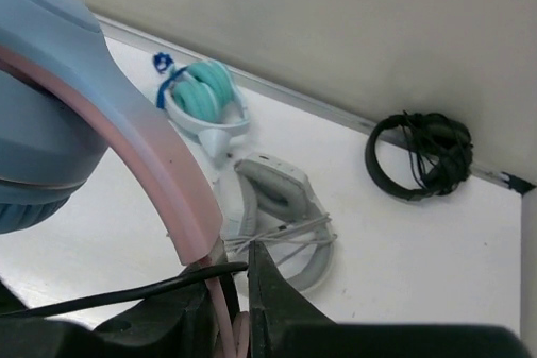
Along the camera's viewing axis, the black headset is 71.2cm out.
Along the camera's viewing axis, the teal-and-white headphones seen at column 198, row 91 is 64.6cm out.
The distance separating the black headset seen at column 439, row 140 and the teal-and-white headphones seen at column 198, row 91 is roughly 41.5cm.
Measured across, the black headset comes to 17.4cm.
